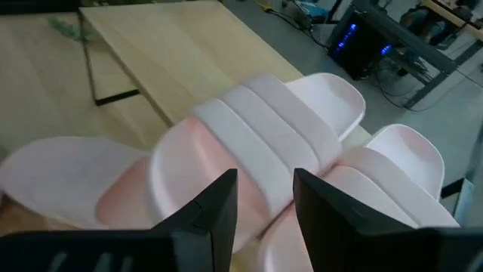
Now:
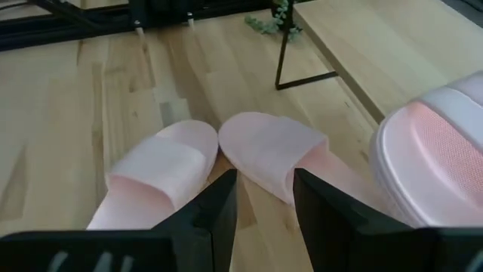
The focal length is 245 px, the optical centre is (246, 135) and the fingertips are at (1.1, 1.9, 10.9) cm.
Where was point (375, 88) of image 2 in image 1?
[169, 98]
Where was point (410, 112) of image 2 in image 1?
[193, 126]
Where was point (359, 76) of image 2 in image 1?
[151, 86]
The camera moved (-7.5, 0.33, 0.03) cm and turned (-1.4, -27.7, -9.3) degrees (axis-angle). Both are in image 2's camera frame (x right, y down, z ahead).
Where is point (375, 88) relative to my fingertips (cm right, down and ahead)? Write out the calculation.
In image 1: (169, 98)
Lens distortion: small
Corrected for the turn = (169, 98) rotated by (1.4, 27.7, 9.3) degrees = (297, 91)
Shift in x = 297 - 375 = -78 px
Pixels from centre = 297 - 246 = 51 px
Depth = (focal length * move right - pixels from centre * move ahead) / shift = (245 * (-7.5) - 51 * 0.03) / (-78) = (-1837.5 - 1.53) / (-78) = -1839.03 / (-78) = 23.6 cm
Right of the camera ≈ 12.6 cm
Down from the camera ≈ -4.6 cm
From the fingertips = (right, down, depth) - fingertips = (12.6, -4.6, 23.6) - (1.1, 1.9, 10.9) = (11.5, -6.5, 12.7) cm
Would the fingertips close on that exact spot? no
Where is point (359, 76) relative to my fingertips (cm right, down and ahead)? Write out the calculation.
In image 1: (151, 86)
Lens distortion: small
Corrected for the turn = (151, 86) rotated by (1.4, 27.7, 9.3) degrees = (282, 78)
Shift in x = 282 - 359 = -77 px
Pixels from centre = 282 - 246 = 36 px
Depth = (focal length * move right - pixels from centre * move ahead) / shift = (245 * (-7.5) - 36 * 0.03) / (-77) = (-1837.5 - 1.08) / (-77) = -1838.58 / (-77) = 23.9 cm
Right of the camera ≈ 11.2 cm
Down from the camera ≈ -5.8 cm
From the fingertips = (right, down, depth) - fingertips = (11.2, -5.8, 23.9) - (1.1, 1.9, 10.9) = (10.1, -7.7, 13.0) cm
Would the fingertips close on that exact spot? no
